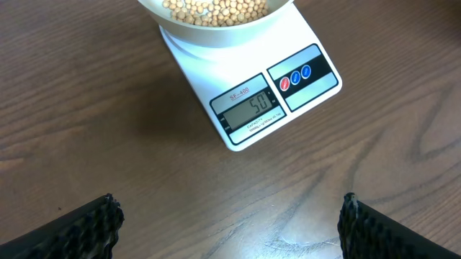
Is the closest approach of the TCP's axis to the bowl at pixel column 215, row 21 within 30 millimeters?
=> No
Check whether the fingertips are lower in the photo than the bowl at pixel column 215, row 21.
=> Yes
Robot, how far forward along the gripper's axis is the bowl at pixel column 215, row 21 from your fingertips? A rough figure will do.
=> 19 centimeters
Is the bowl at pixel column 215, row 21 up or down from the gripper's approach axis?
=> Up
